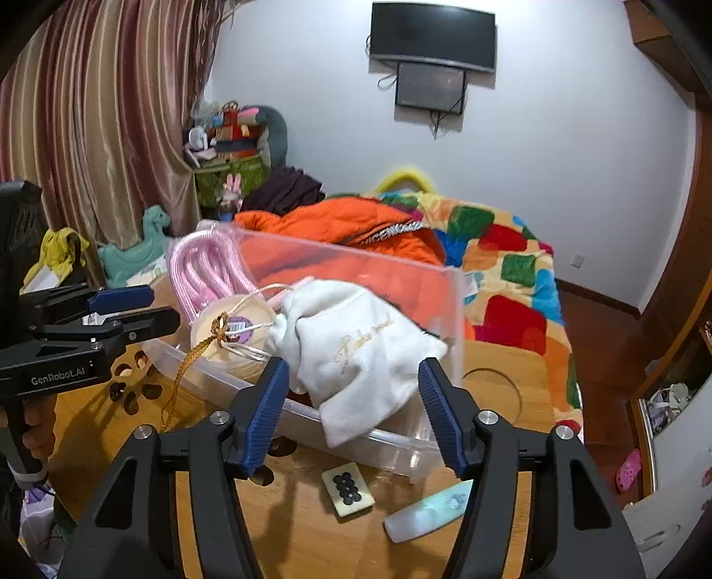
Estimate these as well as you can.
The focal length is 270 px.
How far is pixel <269, 267> from me, looking through this camera?
28.5 cm

How far is pixel <154, 321> from me, looking through this camera?
13.7 cm

How far is pixel <210, 483> from me, looking through this camera?
4.6 cm

How far is pixel <288, 172> from me, looking through this camera?
105.9 cm

How far is pixel <271, 469> from me, looking through this camera?
16.3 cm

How far is pixel <317, 108> from me, looking through this camera?
150.8 cm

